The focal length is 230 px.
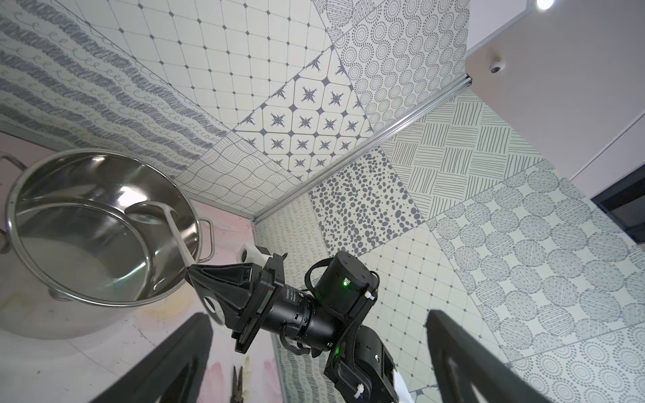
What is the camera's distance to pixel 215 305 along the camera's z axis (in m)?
0.26

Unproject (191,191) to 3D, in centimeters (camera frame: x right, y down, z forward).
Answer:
(-43.2, -1.4, 77.3)

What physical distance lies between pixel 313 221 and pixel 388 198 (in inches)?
12.04

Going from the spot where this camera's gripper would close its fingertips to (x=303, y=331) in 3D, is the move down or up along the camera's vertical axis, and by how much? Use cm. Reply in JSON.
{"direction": "down", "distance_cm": 11.2}

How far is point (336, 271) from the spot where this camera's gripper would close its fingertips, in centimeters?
19.5

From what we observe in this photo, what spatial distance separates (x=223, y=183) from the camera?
795 millimetres

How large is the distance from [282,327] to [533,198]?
70.1 centimetres

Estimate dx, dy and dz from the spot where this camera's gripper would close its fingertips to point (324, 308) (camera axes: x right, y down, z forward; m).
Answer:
(0.007, 0.089, 0.206)

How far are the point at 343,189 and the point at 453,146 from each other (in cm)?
39.3

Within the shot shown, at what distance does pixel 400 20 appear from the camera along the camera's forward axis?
0.55m

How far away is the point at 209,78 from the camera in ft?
1.69

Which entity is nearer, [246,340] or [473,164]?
[246,340]

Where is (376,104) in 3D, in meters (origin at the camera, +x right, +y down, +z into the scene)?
(0.192, -0.285, 0.746)

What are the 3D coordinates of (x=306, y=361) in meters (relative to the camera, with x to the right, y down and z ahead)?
(-0.039, 0.517, 0.755)

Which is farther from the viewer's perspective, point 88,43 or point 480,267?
point 480,267

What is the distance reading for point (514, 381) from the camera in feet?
0.20

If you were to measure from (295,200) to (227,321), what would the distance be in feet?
2.41

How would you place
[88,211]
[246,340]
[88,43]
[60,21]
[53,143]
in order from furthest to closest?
[53,143], [88,211], [88,43], [60,21], [246,340]

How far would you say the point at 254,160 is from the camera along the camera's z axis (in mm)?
758

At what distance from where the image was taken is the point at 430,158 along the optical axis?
29.87 inches

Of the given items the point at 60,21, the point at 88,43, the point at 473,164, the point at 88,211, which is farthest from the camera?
the point at 473,164

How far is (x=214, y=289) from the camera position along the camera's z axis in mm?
259

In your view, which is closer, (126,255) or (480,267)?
(126,255)

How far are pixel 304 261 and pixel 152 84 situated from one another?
2.212ft

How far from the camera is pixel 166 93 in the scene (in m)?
0.51

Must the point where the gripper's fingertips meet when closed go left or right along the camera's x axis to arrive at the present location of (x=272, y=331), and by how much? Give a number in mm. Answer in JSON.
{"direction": "left", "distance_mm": 57}

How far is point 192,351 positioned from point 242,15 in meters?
0.54
